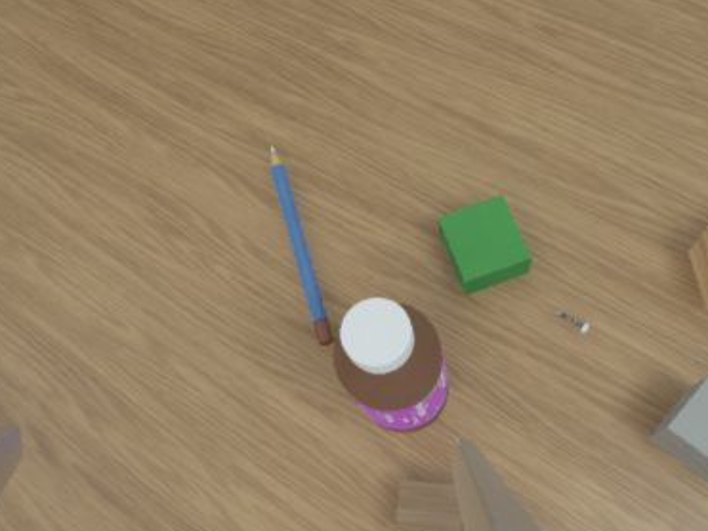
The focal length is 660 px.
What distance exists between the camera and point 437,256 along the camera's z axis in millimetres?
414

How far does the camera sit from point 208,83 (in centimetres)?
49.7

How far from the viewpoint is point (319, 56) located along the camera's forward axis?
48.8cm

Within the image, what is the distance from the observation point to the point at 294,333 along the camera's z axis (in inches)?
16.15

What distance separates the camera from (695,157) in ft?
1.34

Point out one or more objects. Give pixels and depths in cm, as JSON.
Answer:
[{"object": "bottle", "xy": [392, 365], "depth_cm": 27.8}, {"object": "pen", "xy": [300, 253], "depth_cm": 42.0}]
